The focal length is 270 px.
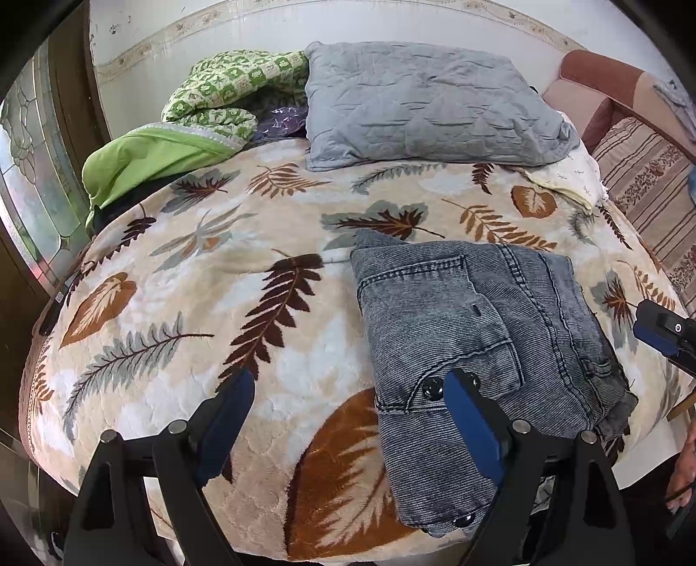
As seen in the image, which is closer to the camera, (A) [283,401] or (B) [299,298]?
(A) [283,401]

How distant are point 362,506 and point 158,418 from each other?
0.582 ft

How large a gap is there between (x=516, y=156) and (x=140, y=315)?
0.733 m

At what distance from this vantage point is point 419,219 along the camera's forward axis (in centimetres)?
34.6

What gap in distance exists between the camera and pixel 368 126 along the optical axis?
0.426 metres

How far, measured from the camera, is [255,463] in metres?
0.156

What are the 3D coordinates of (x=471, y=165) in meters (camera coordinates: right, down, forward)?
(0.261, -0.282, 0.466)

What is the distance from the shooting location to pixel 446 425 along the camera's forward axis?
0.133m

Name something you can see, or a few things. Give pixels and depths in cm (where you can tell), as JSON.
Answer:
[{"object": "striped sofa", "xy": [653, 183]}, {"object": "grey-blue denim pants", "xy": [479, 348], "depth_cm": 15.7}, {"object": "grey quilted pillow", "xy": [426, 105], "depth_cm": 40.4}, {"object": "leaf-patterned blanket", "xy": [196, 305], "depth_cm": 24.3}, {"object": "green patterned quilt", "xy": [209, 100], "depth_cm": 41.3}]

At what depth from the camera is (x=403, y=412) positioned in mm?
148

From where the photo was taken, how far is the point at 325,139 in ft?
1.472

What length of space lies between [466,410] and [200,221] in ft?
1.425

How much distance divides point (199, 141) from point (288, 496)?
23.40 inches

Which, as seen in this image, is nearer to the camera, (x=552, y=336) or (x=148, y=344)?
(x=552, y=336)

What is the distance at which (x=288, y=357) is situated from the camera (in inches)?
8.30

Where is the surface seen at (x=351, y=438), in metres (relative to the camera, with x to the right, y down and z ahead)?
(0.003, 0.097, 0.169)

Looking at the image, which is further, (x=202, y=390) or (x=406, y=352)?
(x=202, y=390)

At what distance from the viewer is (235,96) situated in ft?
1.463
